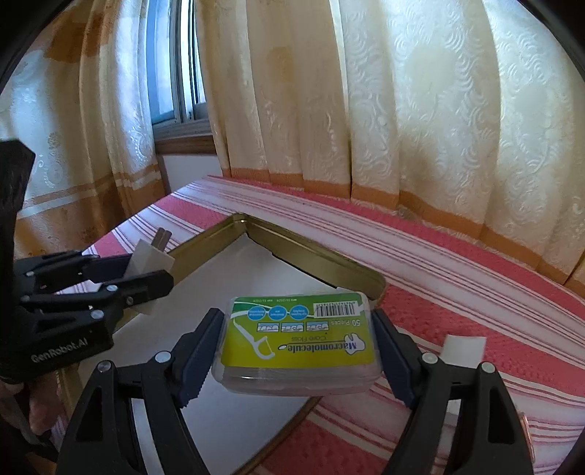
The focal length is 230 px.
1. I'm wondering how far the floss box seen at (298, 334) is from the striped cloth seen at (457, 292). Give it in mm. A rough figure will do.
approximately 234 mm
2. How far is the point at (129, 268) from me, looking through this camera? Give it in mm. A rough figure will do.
approximately 136 mm
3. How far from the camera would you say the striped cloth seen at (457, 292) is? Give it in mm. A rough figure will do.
approximately 222 mm
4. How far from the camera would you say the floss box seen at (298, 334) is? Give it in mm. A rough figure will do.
approximately 100 mm
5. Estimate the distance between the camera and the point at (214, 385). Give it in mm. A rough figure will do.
approximately 152 mm
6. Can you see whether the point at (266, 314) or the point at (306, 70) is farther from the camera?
the point at (306, 70)
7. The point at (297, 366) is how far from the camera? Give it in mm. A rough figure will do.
approximately 88 mm
